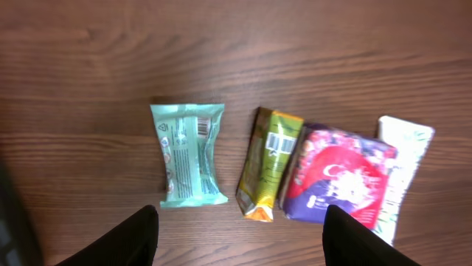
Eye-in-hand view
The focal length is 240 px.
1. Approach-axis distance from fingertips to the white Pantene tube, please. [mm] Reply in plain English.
The gripper's remaining advance to be level with the white Pantene tube is 233 mm.
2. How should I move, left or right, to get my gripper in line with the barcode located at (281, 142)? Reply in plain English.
The side of the gripper that the barcode located at (281, 142) is on is the right.
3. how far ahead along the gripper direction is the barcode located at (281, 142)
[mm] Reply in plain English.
Looking down the gripper's axis, the fingertips are behind the barcode located at (281, 142) by 164 mm.
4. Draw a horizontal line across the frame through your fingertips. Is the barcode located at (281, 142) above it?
Yes.
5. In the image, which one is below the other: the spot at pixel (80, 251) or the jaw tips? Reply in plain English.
The spot at pixel (80, 251) appears below the jaw tips in the image.
